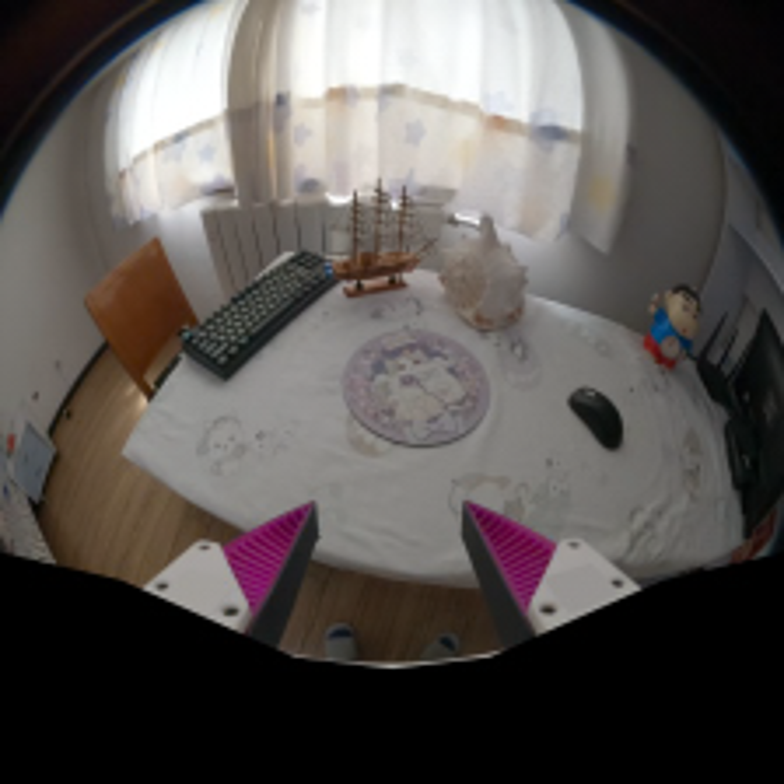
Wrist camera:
Where in the image can you see the dark mouse? If it isn't there, say "not visible".
<596, 418>

Find a black keyboard and give the pixel. If it isn't there, say "not visible".
<260, 313>

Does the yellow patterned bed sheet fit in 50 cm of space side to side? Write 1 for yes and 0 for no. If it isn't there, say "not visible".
not visible

Point to the round patterned mat, then give the depth in cm. If it isn't there, say "not visible".
<414, 383>, 45.8 cm

Where in the image can you see a model ship? If it isn't there, say "not visible".
<379, 239>

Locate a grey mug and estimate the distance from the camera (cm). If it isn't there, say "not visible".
not visible

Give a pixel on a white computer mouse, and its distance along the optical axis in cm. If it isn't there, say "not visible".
not visible

